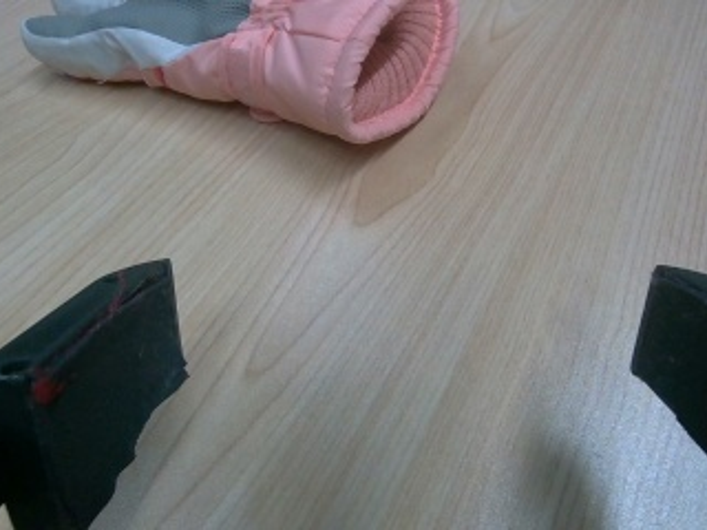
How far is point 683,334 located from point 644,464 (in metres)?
0.046

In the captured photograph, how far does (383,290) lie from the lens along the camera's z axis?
0.141m

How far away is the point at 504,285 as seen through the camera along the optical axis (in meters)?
0.138

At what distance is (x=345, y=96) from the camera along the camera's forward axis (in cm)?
15.3

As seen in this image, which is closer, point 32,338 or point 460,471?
point 32,338

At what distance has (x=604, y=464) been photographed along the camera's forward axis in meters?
0.106

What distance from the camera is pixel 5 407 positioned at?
0.189ft

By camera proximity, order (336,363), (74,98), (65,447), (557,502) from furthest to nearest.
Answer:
(74,98), (336,363), (557,502), (65,447)

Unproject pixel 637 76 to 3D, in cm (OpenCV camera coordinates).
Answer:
(11.7, -7.8, 19.4)

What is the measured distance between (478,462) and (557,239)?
7.3 cm

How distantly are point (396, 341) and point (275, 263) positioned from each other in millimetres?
46

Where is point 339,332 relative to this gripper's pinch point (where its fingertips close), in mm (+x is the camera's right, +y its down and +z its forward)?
(-16, 11, 20)

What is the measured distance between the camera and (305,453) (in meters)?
0.114

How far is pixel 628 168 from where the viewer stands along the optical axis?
0.162 meters

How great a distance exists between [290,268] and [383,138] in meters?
0.068

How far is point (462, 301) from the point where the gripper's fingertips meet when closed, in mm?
30

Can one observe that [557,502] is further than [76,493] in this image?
Yes

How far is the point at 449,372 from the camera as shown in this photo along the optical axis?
123 mm

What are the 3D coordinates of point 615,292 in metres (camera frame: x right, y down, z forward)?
(0.074, 0.008, 0.133)

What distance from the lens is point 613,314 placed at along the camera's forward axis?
0.129 meters

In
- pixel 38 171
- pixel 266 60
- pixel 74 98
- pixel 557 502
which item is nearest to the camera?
pixel 557 502

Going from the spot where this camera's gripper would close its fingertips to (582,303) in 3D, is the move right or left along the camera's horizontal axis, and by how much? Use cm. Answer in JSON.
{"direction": "right", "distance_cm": 5.2}

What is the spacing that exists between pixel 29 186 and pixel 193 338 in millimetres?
105

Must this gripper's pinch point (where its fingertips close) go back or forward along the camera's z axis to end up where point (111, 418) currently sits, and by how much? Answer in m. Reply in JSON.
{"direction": "back", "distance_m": 0.041}

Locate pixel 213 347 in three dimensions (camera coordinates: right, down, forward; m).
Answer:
(-0.039, 0.023, 0.134)

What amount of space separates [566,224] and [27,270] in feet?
0.573

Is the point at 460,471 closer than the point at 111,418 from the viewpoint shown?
No
